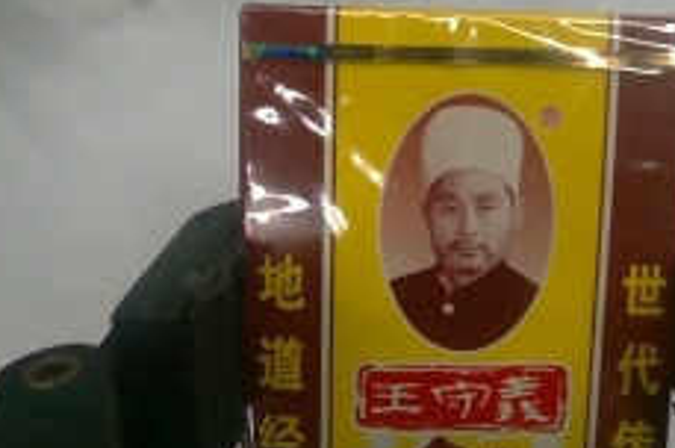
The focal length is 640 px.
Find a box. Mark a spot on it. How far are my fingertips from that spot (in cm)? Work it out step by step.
Where the fingertips would meet: pixel (444, 243), depth ≈ 11.2 cm
Box: pixel (467, 140), depth ≈ 8.0 cm
Forward = object depth - fingertip depth = 8.0 - 11.2 = -3.2 cm
Right of the fingertips ≈ 0.0 cm
Down from the fingertips ≈ -1.5 cm
Total distance = √(forward² + right² + down²) = √((-3.2)² + 0.0² + (-1.5)²) = 3.5 cm
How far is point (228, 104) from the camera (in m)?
0.222
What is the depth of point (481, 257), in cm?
8.1
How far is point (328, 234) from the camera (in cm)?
8.1
